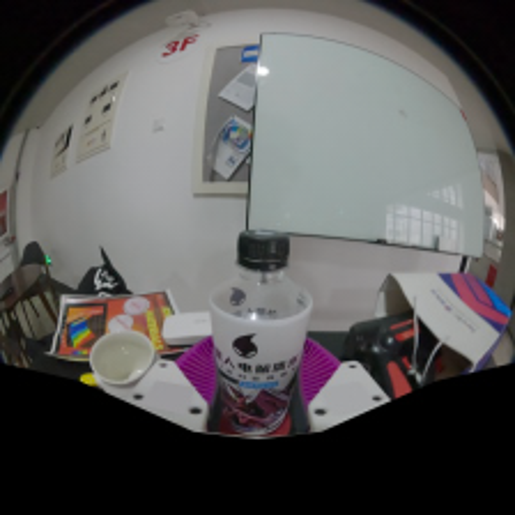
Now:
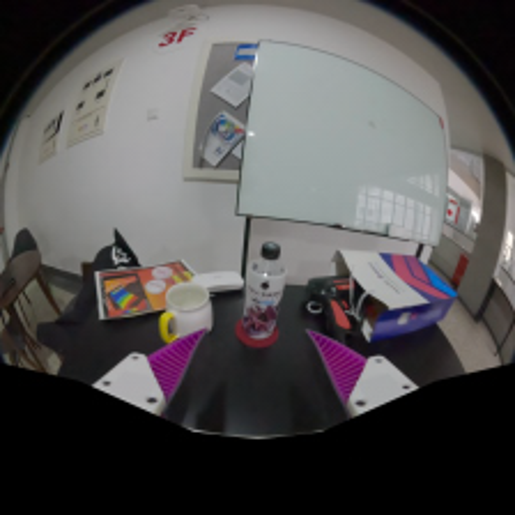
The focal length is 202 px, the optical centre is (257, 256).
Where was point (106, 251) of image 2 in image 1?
[91, 274]
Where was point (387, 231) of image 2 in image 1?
[436, 244]
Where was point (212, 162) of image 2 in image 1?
[225, 173]
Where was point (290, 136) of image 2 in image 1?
[311, 127]
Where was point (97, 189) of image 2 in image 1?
[105, 207]
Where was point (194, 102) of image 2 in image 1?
[201, 109]
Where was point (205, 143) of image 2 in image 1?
[216, 153]
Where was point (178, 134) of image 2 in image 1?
[185, 145]
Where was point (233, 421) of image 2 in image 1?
out of view
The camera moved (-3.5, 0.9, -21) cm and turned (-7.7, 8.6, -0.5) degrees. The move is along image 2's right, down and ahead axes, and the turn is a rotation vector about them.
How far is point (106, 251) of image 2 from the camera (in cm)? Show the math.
Same point in image 1: (91, 274)
Lens distortion: too large to triangulate
Depth ≈ 60.8 cm
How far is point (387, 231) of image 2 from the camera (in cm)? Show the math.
Same point in image 1: (436, 244)
Lens distortion: too large to triangulate
Depth ≈ 80.1 cm
